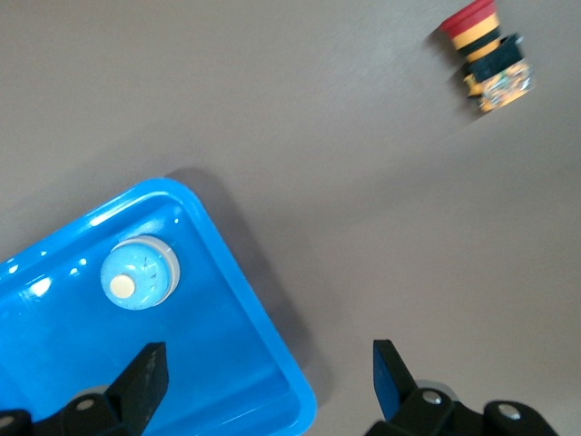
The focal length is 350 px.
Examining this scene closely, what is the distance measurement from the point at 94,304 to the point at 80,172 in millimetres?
124

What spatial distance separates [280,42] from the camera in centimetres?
28.3

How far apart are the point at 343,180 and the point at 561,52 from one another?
0.652ft

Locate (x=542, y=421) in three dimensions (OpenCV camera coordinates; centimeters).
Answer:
(6.7, 5.4, 9.3)

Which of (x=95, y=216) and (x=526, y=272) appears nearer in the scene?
(x=95, y=216)

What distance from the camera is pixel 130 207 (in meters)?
0.280

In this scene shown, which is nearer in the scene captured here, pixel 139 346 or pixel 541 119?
pixel 541 119

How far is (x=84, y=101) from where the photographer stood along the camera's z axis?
0.971 feet

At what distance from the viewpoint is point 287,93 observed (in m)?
0.290

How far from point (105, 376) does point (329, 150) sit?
1.006 feet

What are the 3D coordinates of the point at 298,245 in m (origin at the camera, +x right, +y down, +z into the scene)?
(0.005, 0.023, 0.315)

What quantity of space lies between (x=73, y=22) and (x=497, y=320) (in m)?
0.449

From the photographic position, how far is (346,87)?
0.288 meters

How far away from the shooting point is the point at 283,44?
283 millimetres

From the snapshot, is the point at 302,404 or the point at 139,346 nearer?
the point at 302,404

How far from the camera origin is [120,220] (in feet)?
0.956

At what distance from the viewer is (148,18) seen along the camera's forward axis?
11.11 inches

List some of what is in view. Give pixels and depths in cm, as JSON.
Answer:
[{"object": "blue bell", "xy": [139, 272], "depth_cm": 28.2}]
